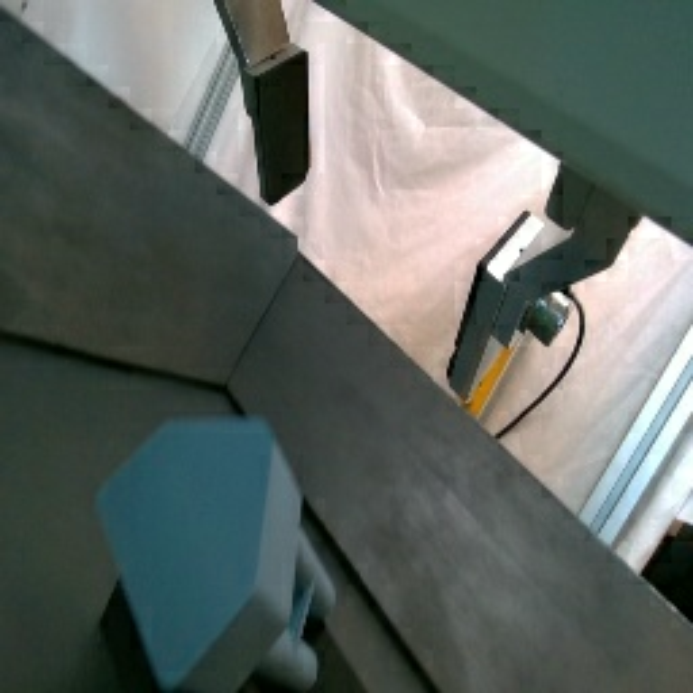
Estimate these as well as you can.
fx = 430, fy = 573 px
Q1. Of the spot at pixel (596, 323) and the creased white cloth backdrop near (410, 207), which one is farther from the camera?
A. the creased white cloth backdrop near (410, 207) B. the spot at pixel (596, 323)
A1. A.

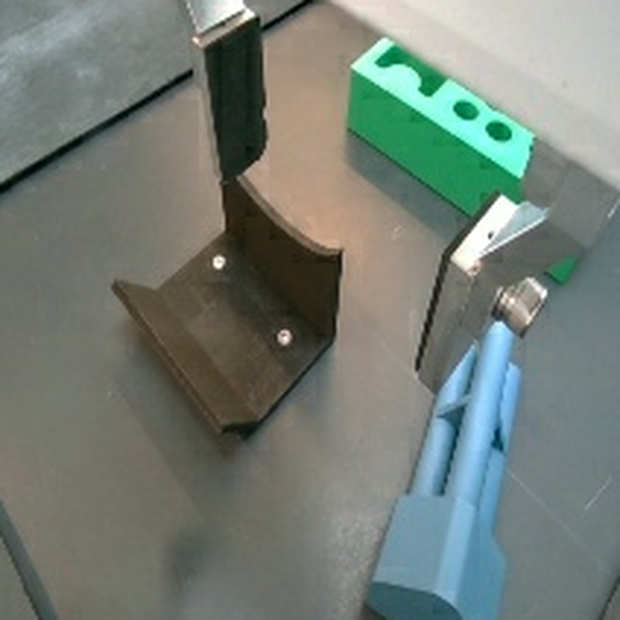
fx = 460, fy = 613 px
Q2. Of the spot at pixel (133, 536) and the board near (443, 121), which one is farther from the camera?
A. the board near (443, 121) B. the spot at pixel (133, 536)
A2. A.

